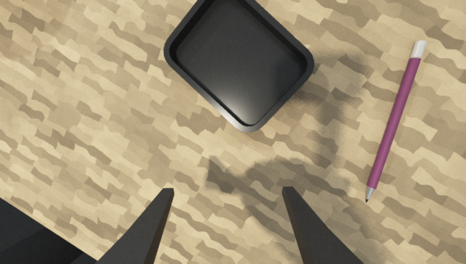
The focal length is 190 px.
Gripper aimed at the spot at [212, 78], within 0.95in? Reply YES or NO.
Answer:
NO
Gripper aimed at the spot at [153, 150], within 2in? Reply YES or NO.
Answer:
NO
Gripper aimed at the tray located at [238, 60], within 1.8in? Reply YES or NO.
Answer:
NO
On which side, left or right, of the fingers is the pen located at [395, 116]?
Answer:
Going by the photo, right.
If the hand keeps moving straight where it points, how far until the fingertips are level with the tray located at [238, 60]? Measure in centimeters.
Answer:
The tray located at [238, 60]: 9.4cm.
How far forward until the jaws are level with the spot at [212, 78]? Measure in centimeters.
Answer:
9.1cm ahead.
